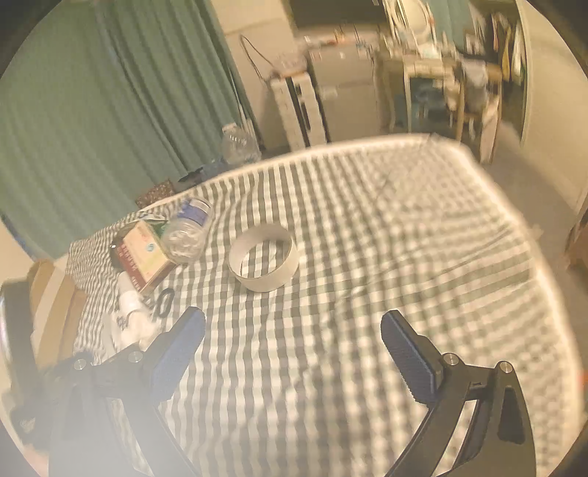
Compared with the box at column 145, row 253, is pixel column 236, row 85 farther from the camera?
Yes
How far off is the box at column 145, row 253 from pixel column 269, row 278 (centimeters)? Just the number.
20.4
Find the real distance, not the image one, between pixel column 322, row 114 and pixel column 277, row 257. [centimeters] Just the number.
140.2
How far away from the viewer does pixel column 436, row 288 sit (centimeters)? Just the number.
18.7
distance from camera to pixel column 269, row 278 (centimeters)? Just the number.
23.4
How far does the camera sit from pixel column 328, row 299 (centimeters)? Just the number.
21.7
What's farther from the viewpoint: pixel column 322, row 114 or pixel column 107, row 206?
pixel column 322, row 114
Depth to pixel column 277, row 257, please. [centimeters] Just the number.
27.0
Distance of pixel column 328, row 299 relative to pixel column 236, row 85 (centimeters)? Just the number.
187.7
